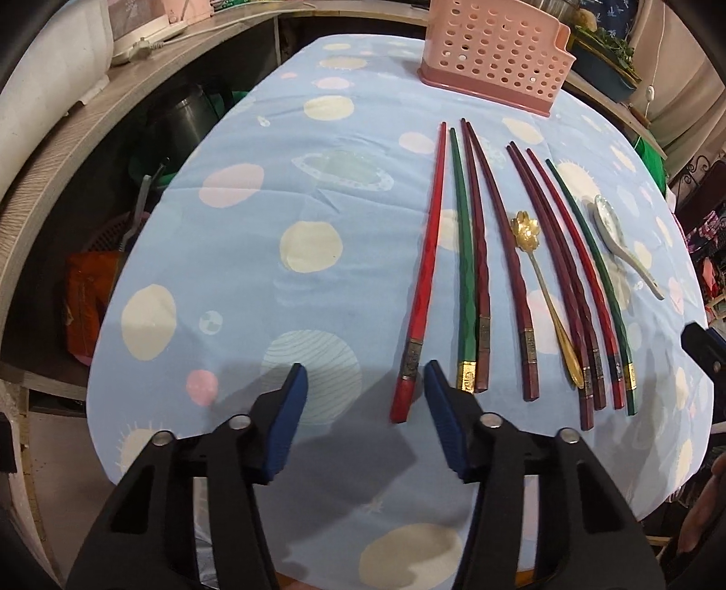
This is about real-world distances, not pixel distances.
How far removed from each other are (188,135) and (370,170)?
445 millimetres

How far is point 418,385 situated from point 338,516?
76 mm

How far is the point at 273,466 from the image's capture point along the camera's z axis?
6.6cm

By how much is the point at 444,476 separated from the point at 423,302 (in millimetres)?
90

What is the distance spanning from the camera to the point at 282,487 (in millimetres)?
103

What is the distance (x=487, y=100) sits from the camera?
252 mm

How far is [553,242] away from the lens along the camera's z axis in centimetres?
16.6

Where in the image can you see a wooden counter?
(68, 150)

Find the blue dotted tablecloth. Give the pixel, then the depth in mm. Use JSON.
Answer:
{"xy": [272, 282], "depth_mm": 143}

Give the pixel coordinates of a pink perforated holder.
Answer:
[492, 49]

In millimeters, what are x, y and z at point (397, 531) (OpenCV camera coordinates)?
(16, 113, 97)

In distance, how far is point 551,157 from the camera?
21.5 cm

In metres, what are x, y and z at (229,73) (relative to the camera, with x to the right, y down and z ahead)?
(-0.329, -0.542, 0.462)

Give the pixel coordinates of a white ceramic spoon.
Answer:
[622,240]

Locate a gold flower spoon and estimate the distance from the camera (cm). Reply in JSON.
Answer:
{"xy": [539, 282], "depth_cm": 15.6}

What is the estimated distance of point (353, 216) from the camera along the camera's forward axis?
0.163 m

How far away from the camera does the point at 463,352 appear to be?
13.3 cm

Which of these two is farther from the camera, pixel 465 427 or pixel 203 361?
pixel 203 361

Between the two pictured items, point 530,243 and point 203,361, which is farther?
point 530,243

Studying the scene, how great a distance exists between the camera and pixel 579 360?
0.133 metres

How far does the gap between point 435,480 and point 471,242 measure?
0.135 m
